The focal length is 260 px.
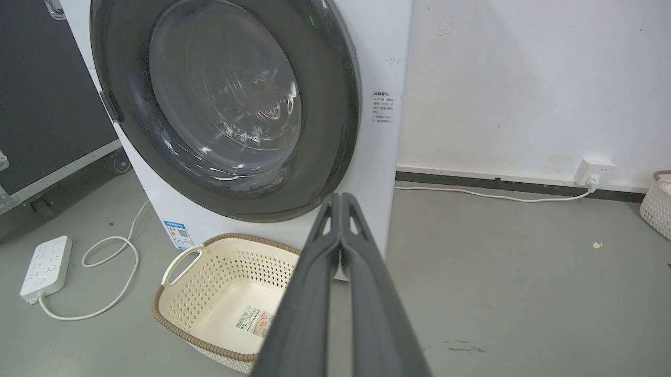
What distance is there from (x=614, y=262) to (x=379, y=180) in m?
0.776

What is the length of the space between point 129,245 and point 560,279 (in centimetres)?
127.9

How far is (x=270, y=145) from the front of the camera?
0.522m

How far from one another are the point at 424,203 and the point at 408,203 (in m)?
0.059

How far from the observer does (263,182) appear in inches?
19.71

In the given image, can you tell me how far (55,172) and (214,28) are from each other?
100.8 cm

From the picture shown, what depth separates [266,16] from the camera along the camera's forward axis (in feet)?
1.125

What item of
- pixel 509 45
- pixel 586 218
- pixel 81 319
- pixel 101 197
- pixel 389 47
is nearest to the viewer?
pixel 389 47

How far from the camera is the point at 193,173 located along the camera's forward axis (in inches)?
20.99

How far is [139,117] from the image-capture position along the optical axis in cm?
49.2

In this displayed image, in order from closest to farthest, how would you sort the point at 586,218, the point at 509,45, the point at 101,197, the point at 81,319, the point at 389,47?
1. the point at 389,47
2. the point at 81,319
3. the point at 509,45
4. the point at 586,218
5. the point at 101,197

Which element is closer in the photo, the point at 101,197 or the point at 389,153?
the point at 389,153

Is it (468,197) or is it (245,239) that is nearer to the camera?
(245,239)

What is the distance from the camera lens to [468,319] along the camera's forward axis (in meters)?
0.588

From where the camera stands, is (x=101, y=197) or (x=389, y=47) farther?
(x=101, y=197)

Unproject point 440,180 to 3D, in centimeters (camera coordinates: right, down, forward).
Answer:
(41.8, -2.5, 101.6)

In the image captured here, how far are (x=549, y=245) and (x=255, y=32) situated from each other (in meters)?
0.944

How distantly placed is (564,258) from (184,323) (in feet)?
3.278

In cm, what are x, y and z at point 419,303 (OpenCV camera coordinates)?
(20.9, 28.8, 62.6)

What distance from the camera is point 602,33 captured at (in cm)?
66.0

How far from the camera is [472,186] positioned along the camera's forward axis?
99.3 cm

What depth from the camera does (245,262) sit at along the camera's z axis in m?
0.661

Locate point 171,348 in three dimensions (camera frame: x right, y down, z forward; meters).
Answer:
(-0.362, 0.360, 0.554)
